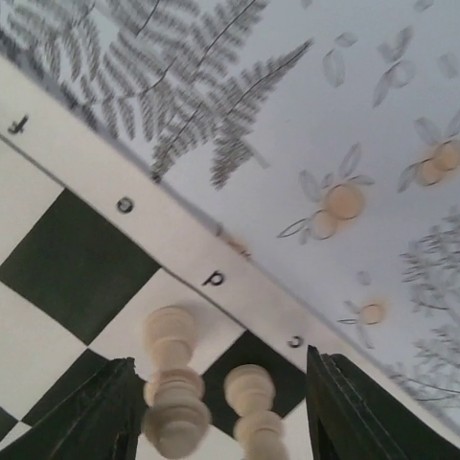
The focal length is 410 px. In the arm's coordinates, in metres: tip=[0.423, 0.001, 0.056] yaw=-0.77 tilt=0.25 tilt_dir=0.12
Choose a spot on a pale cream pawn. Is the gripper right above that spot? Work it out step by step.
Pale cream pawn: at (177, 416)
Spot straight below the gripper: (212, 305)
Error right in the image ≈ -0.013 m
Error up in the image ≈ -0.007 m
Image right, in the arm's axes = (cos(yaw), sin(yaw)) = (cos(-0.77), sin(-0.77)) = (0.718, -0.696)
Image up, in the arm's axes = (-sin(yaw), cos(yaw)) = (0.696, 0.718)
Move = error right × image right + error up × image up = -0.013 × (0.718, -0.696) + (-0.007) × (0.696, 0.718) = (-0.014, 0.004) m
Goal = tip + move = (0.423, 0.001) + (-0.014, 0.004) = (0.409, 0.005) m
Length of the move = √((-0.014)² + 0.004²) = 0.015 m
Lined up (within 0.02 m)? 0.015 < 0.02, so yes
